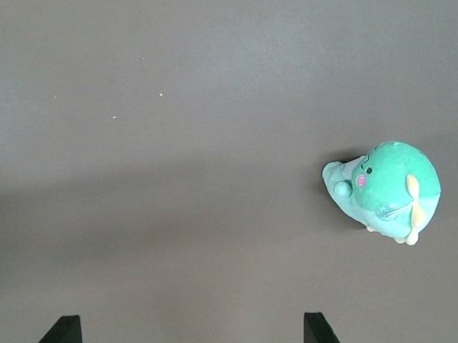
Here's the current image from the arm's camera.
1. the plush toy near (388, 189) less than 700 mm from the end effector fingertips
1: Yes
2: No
1
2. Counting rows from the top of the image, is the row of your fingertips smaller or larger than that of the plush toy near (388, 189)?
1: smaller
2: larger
2
